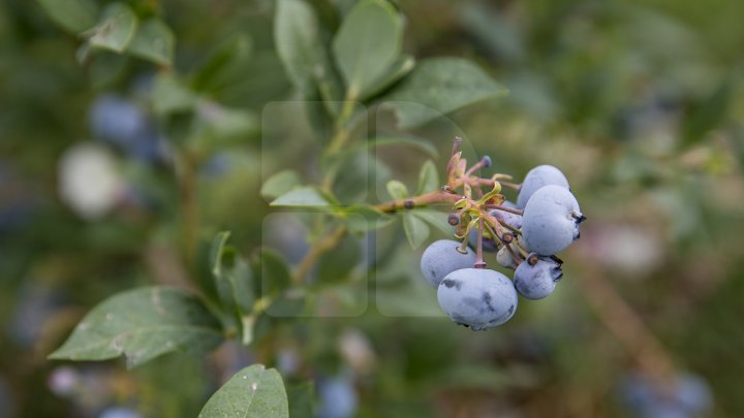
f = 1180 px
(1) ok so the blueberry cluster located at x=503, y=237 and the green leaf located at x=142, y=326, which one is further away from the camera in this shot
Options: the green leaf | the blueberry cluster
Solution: the green leaf
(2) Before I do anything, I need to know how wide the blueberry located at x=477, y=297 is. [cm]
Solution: 1.5 centimetres
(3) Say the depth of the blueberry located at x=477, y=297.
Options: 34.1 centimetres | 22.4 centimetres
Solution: 22.4 centimetres
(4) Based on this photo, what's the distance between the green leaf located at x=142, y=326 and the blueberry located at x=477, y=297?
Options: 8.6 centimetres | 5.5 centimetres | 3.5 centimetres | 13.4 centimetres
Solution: 8.6 centimetres
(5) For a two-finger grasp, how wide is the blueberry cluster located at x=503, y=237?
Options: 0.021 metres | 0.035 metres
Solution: 0.035 metres
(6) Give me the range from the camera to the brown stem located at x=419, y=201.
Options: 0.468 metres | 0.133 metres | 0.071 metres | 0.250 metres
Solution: 0.250 metres
